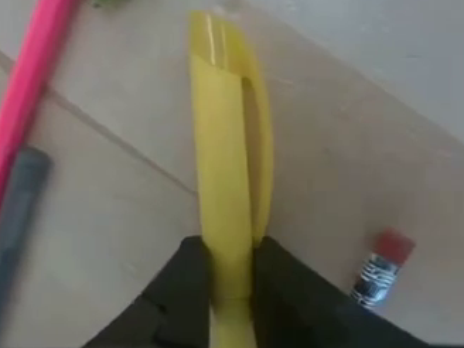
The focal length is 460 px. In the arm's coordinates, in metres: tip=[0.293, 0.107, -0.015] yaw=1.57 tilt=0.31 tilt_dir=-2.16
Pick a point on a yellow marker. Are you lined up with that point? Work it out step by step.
Yellow marker: at (234, 207)
Where the gripper would land: (229, 250)
Error right in the image: about 0.003 m
Error up in the image: about 0.015 m
Image right, in the arm's axes = (cos(yaw), sin(yaw)) = (cos(1.57), sin(1.57)) = (0.001, 1.000)
Image up, in the arm's axes = (-sin(yaw), cos(yaw)) = (-1.000, 0.001)
Move = error right * image right + error up * image up = 0.003 * (0.001, 1.000) + 0.015 * (-1.000, 0.001) = (-0.015, 0.003) m
Target = tip + move = (0.293, 0.107) + (-0.015, 0.003) = (0.278, 0.110) m
Distance to move = sqrt((-0.015)^2 + 0.003^2) = 0.015 m
Lined up (within 0.02 m)? 0.015 < 0.02, so yes
